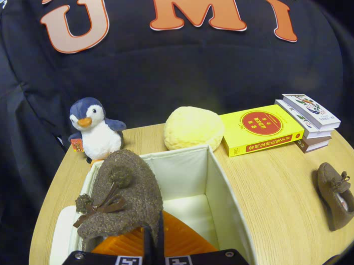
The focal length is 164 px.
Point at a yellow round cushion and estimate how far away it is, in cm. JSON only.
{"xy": [193, 127], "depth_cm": 38.2}
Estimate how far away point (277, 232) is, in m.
0.215
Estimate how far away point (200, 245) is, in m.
0.083
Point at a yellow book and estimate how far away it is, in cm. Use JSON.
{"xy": [260, 130], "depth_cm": 41.4}
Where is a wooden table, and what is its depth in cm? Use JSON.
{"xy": [280, 220], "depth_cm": 23.5}
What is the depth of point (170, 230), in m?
0.104
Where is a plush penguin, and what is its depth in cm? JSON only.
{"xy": [94, 130], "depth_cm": 42.3}
